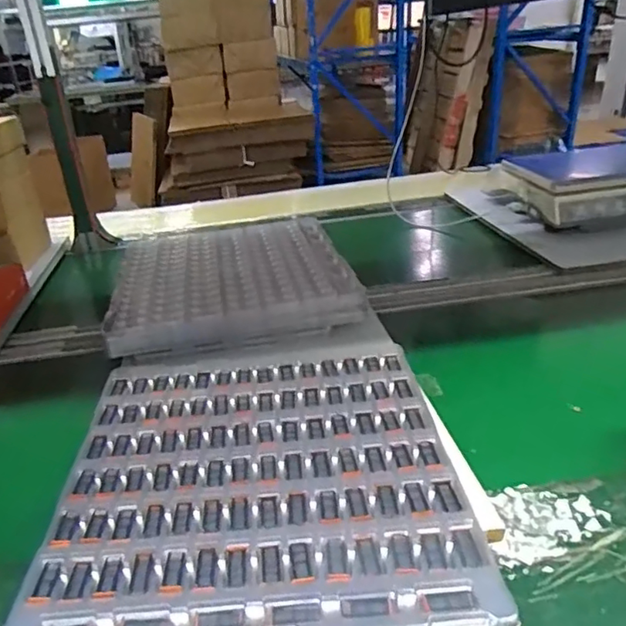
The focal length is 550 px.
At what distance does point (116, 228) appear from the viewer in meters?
1.47

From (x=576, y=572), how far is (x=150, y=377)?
1.693 feet

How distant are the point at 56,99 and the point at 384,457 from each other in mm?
996

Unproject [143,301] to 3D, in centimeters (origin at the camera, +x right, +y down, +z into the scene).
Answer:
(-26.6, -1.8, 84.8)

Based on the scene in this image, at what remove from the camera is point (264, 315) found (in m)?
0.79

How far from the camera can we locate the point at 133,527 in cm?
50.9

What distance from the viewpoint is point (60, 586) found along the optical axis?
45.8 centimetres

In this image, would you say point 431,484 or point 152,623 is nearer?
point 152,623

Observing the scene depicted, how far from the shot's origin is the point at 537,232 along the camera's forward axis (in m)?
1.18

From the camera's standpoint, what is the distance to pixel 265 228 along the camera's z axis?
1.10 meters

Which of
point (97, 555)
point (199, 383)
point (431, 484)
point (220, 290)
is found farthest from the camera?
point (220, 290)

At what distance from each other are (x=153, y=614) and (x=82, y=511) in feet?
0.47

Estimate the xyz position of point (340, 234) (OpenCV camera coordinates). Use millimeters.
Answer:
(66, -198, 1410)

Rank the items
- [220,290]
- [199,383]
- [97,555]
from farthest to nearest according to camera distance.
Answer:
[220,290] > [199,383] > [97,555]

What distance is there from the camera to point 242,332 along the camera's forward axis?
0.78 meters

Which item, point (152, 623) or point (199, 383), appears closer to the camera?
point (152, 623)

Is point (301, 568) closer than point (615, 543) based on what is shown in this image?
Yes

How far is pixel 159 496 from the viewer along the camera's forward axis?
54.1 cm

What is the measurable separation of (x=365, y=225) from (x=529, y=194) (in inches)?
15.66

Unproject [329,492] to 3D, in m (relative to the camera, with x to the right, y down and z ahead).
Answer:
(0.014, 0.173, 0.539)

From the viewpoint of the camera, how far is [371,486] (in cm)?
54.2

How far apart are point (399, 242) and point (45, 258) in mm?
876

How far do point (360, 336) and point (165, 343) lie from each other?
0.28 meters
